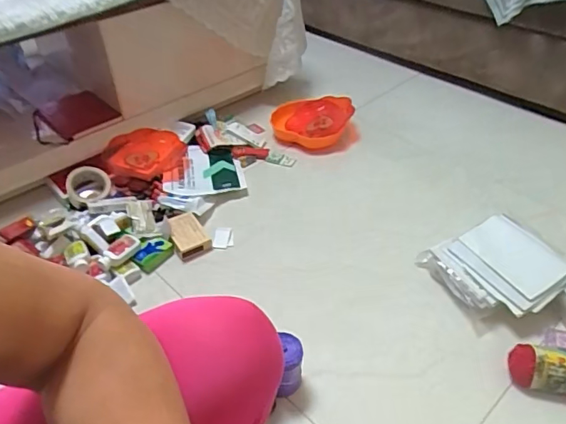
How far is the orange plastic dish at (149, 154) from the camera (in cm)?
130.6
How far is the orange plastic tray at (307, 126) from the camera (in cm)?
146.6
